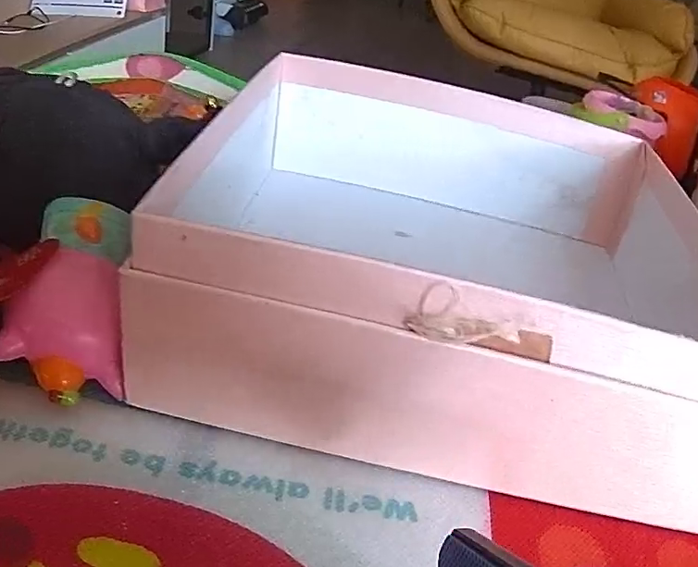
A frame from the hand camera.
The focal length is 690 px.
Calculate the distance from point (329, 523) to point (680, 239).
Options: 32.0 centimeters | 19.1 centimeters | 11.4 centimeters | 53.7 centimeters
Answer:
19.1 centimeters
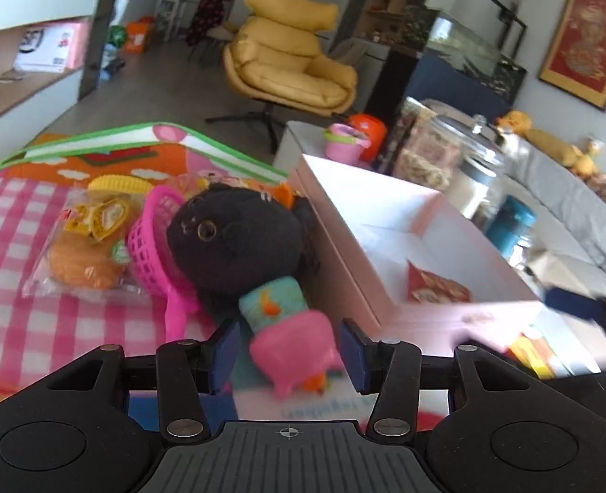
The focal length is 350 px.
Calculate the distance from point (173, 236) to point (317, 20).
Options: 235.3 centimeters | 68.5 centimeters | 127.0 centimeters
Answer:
235.3 centimeters
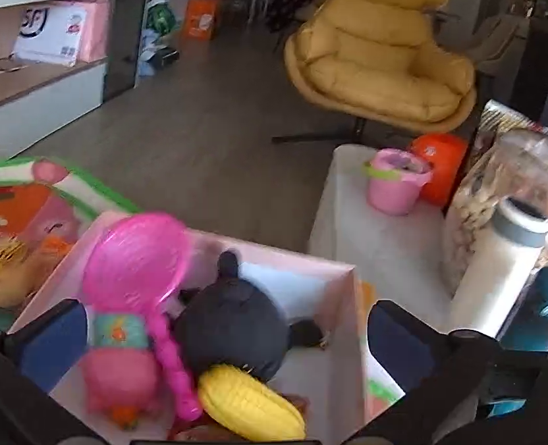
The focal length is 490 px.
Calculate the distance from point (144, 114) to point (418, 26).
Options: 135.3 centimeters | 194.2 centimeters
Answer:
135.3 centimeters
